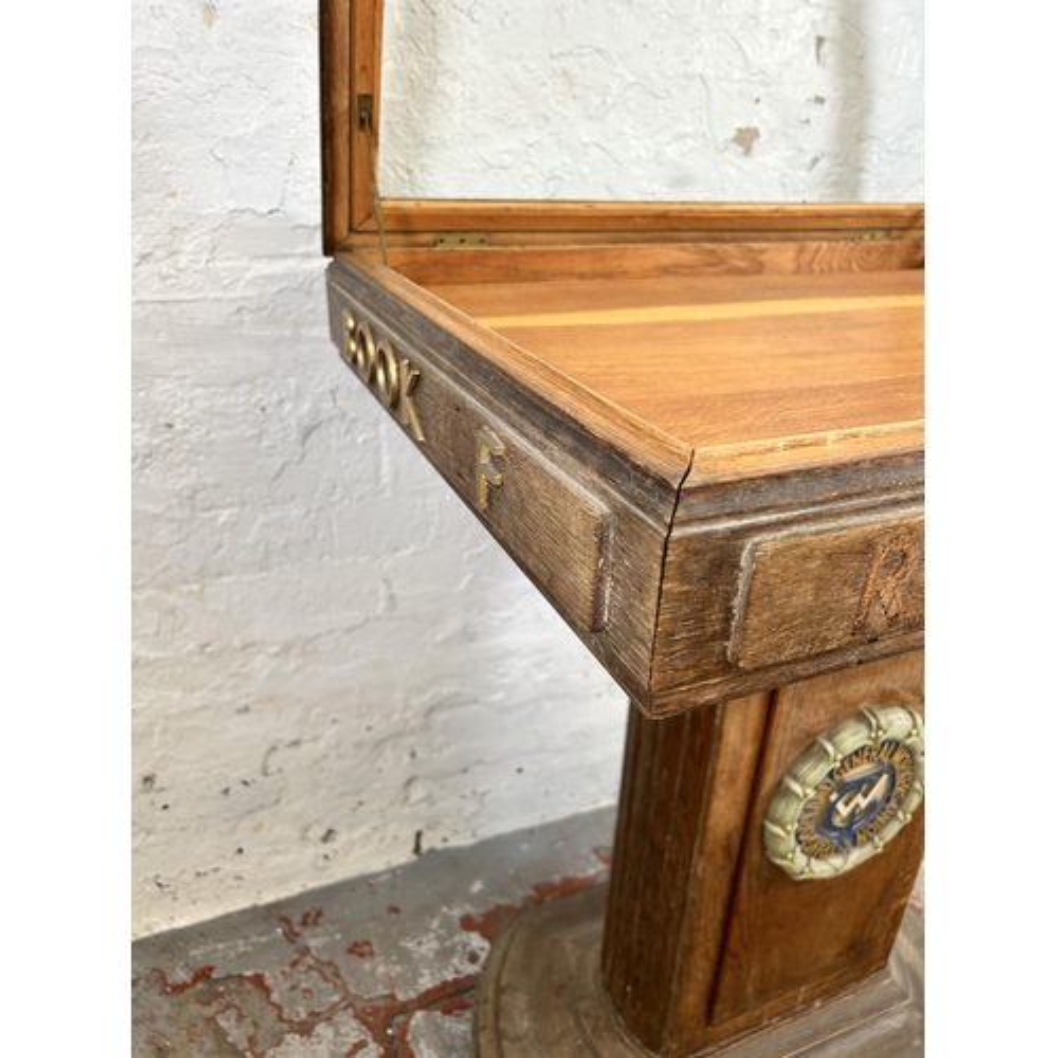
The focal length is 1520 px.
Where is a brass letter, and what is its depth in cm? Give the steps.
Location: (487, 464)
Endpoints: (485, 508), (489, 430)
Span in pixels = sqrt((489 - 485)^2 + (508 - 430)^2) = 78 px
Real span ≈ 4.5 cm
Depth = focal length * real span / span in pixels = 1520 * 4.5 / 78 = 87.7 cm
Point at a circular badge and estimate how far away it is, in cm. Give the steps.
Location: (847, 794)
Endpoints: (781, 866), (919, 716)
Span in pixels = sqrt((919 - 781)^2 + (866 - 716)^2) = 204 px
Real span ≈ 16.2 cm
Depth = focal length * real span / span in pixels = 1520 * 16.2 / 204 = 120.7 cm
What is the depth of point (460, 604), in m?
1.59
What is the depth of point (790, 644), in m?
0.78
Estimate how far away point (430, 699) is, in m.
1.64
